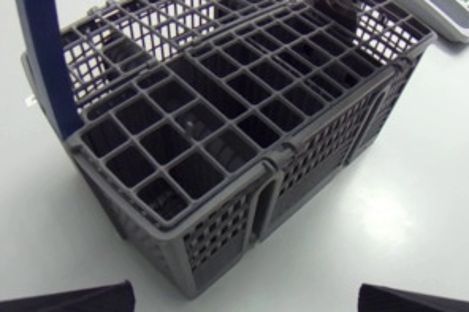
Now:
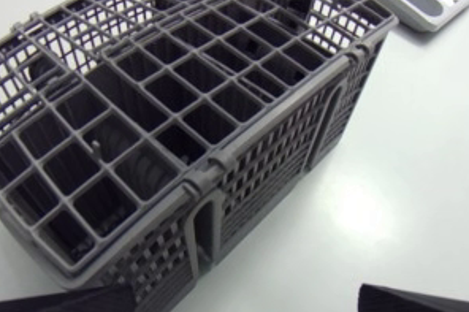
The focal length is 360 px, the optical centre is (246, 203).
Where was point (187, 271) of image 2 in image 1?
[240, 243]
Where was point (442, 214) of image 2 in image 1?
[465, 213]
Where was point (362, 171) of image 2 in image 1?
[395, 168]
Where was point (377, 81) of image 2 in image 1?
[413, 87]
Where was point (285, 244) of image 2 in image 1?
[325, 229]
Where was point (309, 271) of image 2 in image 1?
[345, 254]
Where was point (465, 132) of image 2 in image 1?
out of view
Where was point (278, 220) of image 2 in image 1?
[319, 207]
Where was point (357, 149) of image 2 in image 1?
[391, 148]
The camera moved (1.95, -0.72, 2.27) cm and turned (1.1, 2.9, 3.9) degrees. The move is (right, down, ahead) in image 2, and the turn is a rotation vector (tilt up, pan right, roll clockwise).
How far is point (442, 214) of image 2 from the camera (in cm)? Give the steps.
In image 1: (465, 213)
Lens distortion: too large to triangulate
Estimated depth ≈ 25.7 cm
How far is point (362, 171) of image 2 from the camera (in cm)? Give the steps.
In image 1: (395, 168)
Lens distortion: too large to triangulate
Estimated depth ≈ 26.9 cm
